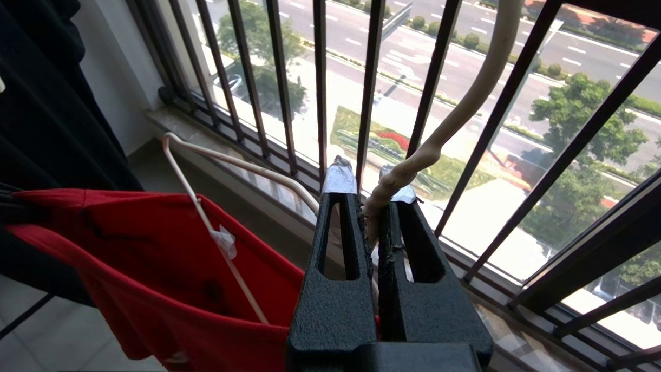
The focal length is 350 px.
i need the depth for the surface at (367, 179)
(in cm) 104.0 cm
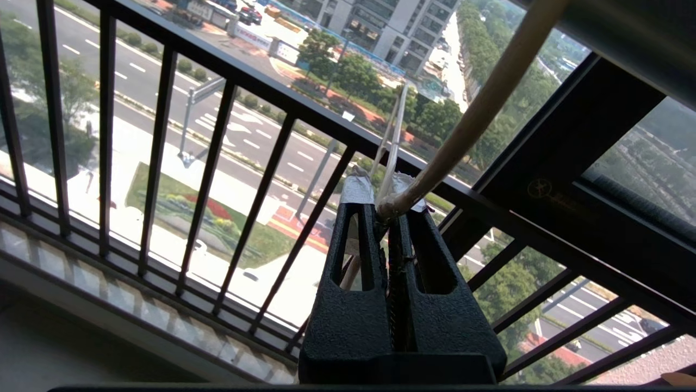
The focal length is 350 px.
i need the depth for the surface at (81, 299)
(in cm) 121.5 cm
